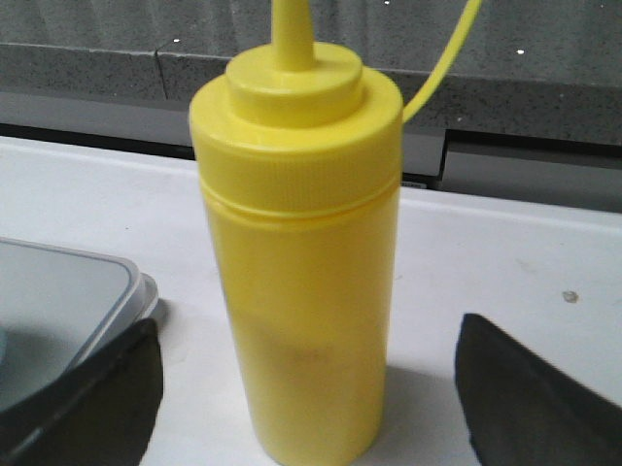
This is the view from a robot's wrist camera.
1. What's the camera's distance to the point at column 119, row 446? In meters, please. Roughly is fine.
roughly 0.09 m
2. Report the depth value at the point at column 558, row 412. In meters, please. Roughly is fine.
roughly 0.07 m
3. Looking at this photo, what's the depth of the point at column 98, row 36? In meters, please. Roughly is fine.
roughly 0.41 m
